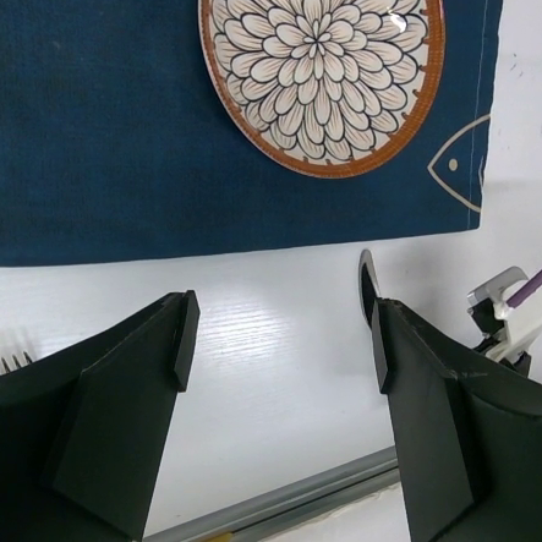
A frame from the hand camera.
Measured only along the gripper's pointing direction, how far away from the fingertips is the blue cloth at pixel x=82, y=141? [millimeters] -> Around 166 millimeters to go.
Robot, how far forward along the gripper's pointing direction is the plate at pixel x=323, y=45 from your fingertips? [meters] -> 0.276 meters from the fingertips.
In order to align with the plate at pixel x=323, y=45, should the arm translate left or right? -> Right, that's it.
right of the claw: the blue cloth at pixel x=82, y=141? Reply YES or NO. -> NO
